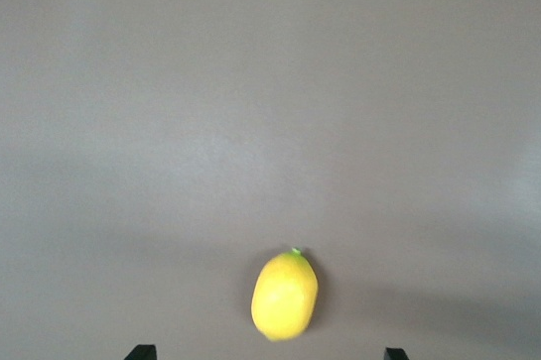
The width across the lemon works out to 2 in.
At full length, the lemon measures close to 4 in.
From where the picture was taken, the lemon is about 14 in away.
